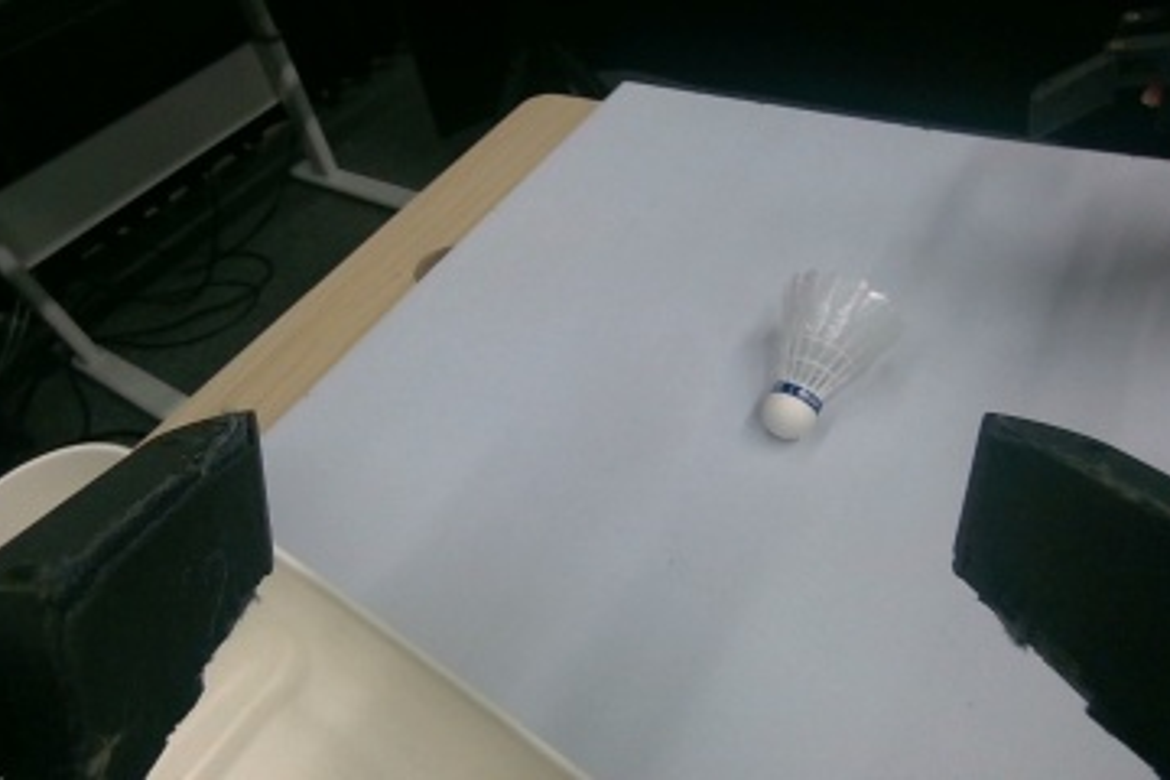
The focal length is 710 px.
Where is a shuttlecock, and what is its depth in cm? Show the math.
Location: (817, 355)
Edges: (813, 423), (847, 277)
Span in pixels = √((847 - 813)² + (423 - 277)²) = 150 px
Real span ≈ 7.4 cm
Depth = focal length × real span / span in pixels = 710 × 7.4 / 150 = 35.0 cm
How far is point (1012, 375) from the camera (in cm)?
36.9
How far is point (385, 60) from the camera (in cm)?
232.1
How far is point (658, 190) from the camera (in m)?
0.529
